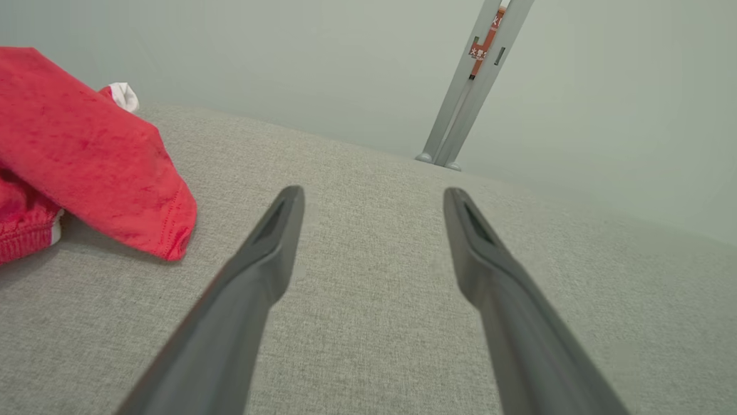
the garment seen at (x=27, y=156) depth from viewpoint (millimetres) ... 184
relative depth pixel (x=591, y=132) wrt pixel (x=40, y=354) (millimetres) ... 560
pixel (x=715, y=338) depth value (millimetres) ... 329
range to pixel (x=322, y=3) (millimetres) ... 594
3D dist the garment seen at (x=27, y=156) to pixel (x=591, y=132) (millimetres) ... 875
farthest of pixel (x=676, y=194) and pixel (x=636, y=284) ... pixel (x=676, y=194)
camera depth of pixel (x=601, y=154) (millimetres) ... 763
